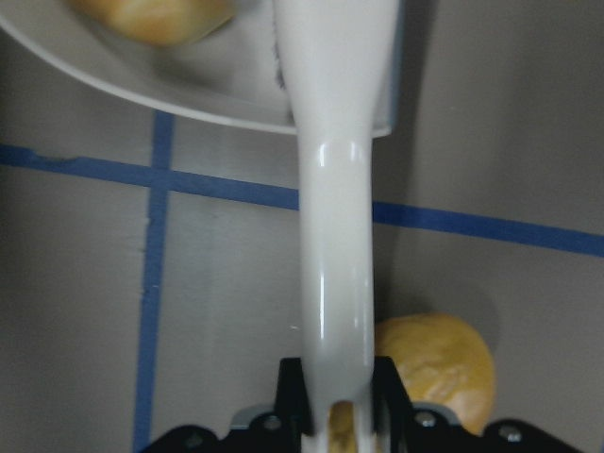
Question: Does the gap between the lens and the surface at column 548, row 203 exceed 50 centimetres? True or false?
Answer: False

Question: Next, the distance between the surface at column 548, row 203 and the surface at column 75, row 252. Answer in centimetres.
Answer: 22.9 centimetres

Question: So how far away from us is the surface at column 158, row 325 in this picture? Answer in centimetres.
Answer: 22.4 centimetres

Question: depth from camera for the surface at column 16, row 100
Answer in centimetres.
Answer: 20.7 centimetres

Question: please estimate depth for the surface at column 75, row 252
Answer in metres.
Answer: 0.219 metres

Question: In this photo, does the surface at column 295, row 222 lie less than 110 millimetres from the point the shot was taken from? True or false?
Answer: False

